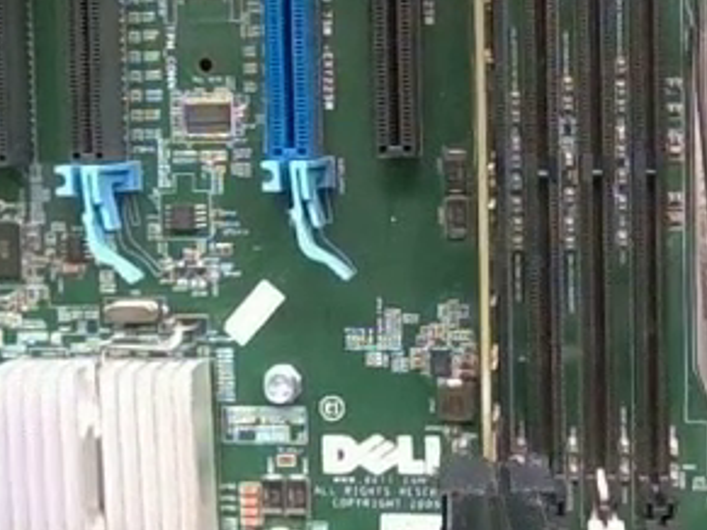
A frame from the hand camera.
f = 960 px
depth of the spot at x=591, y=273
18.5 centimeters
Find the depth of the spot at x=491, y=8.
18.4 centimeters
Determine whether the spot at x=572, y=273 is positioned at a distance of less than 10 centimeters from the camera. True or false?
False
